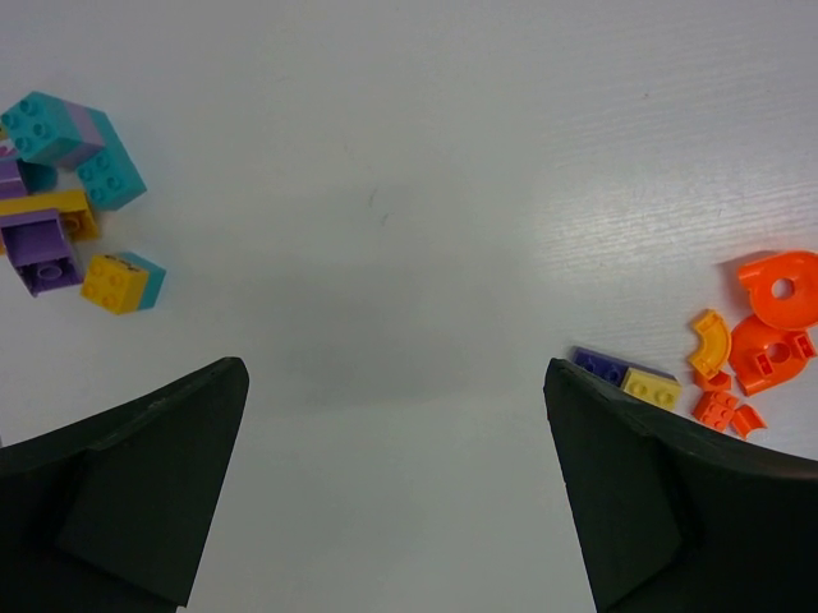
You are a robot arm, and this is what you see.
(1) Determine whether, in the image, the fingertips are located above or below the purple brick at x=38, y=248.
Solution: Below
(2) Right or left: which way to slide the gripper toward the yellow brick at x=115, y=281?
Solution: Left
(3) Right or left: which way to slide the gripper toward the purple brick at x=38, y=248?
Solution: Left
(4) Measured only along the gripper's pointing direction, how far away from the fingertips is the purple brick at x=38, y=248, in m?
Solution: 0.146 m
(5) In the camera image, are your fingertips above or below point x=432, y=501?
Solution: Above
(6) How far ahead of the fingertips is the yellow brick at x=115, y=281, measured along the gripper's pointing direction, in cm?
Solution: 14.5 cm
